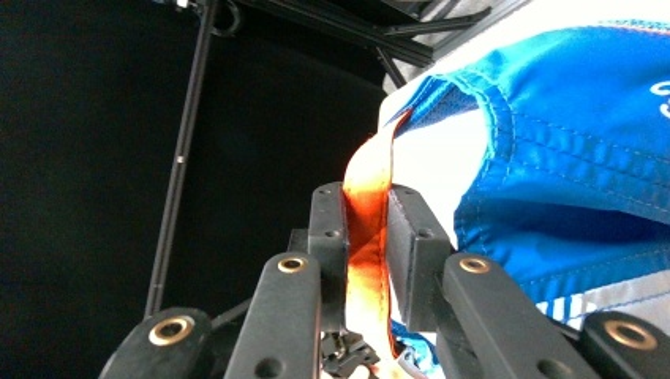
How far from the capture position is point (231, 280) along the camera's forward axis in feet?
4.212

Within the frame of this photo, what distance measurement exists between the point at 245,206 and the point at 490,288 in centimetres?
133.4

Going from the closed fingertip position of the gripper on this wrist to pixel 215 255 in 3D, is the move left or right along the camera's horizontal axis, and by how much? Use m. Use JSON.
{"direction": "left", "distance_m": 0.449}

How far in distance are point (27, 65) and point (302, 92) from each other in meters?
0.954

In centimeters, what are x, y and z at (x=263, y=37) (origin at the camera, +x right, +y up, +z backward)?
(-30.6, 65.3, -147.0)

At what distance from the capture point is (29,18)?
1.136m

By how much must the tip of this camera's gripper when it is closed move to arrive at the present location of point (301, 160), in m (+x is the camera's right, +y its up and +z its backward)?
(-0.151, 0.129, -1.355)

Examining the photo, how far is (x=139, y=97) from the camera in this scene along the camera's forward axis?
1242mm

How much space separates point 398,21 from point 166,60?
1.081 m

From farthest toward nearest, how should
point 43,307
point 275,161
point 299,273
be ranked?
point 275,161 → point 43,307 → point 299,273

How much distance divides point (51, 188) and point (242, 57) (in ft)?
2.725

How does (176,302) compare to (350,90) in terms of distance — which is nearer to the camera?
(176,302)

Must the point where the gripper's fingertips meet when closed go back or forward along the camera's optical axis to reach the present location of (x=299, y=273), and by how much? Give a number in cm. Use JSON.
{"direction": "back", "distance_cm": 4.3}

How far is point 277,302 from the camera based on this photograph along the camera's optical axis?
0.061 meters

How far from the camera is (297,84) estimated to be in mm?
1521

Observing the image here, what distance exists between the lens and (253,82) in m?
1.432

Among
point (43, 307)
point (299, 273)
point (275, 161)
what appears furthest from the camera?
point (275, 161)

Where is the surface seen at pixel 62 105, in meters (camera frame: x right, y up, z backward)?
(-0.912, 0.283, -1.143)

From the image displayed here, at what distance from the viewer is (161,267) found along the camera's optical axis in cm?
117.1

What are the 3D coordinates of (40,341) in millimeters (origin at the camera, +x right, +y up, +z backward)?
(-903, -470, -1048)

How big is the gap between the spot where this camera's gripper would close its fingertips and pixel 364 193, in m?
0.009

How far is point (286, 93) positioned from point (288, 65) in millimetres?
135

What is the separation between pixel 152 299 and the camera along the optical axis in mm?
1150

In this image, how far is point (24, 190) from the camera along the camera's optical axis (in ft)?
3.536

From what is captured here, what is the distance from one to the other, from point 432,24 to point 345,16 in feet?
1.321

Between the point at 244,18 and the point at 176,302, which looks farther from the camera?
the point at 244,18

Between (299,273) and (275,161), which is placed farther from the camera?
(275,161)
